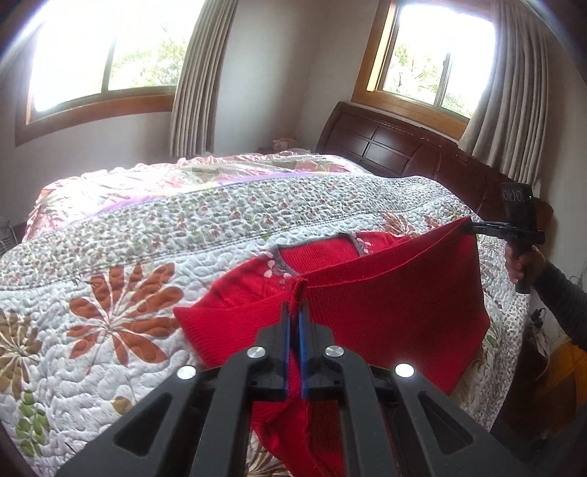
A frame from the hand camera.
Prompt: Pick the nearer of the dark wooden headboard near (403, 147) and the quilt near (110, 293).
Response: quilt

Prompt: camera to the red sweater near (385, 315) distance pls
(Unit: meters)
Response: 0.162

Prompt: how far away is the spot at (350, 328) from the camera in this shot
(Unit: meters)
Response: 0.141

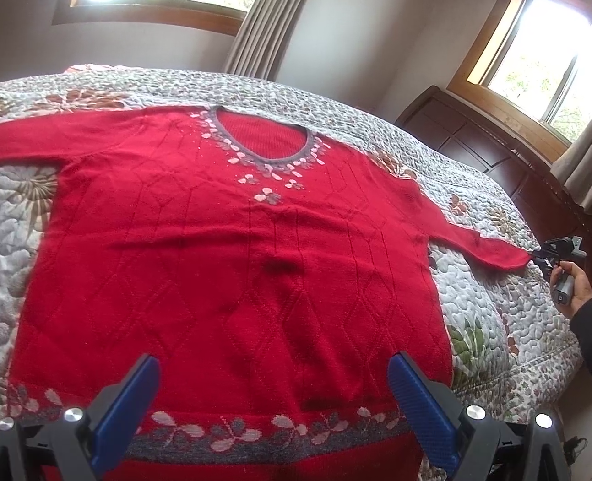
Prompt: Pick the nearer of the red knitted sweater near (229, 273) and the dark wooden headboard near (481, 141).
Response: red knitted sweater

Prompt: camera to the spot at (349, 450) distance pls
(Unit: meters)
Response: 0.171

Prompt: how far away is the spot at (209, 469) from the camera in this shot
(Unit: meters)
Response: 0.125

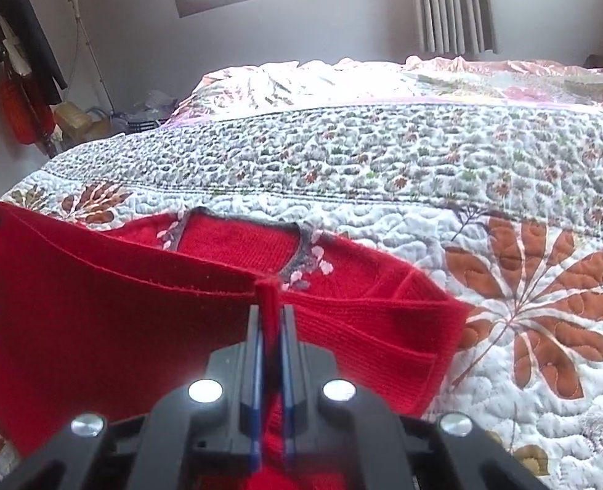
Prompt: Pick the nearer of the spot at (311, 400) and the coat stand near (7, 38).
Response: spot at (311, 400)

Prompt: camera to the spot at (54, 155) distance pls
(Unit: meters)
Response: 2.007

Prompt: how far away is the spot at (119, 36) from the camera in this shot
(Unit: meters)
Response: 2.158

